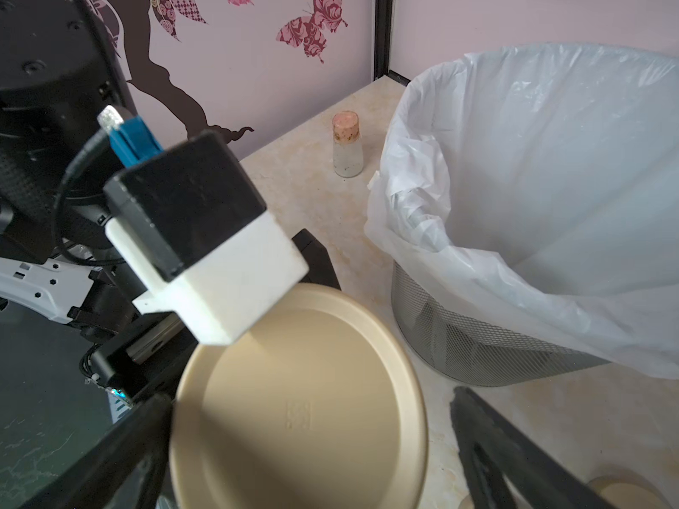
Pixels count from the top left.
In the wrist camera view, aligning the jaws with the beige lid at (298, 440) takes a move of 0.2 inches left and 0.2 inches down.
